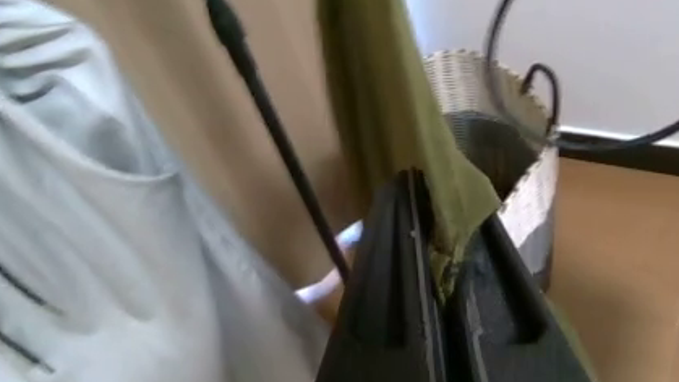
Is it the case that point (621, 238) is closer to the camera than point (172, 75)? Reply YES or NO.
NO
Can you tell how far point (7, 65) is from the camera? Don't use digits.
thirty-two centimetres
Tell me the distance from the viewpoint to point (649, 360). Don't use digits.
one hundred centimetres
distance camera point (217, 63)
Don't use digits.
ninety-nine centimetres
Checking: how far is point (125, 140) from my camera right now? Don't use digits.
thirty-six centimetres
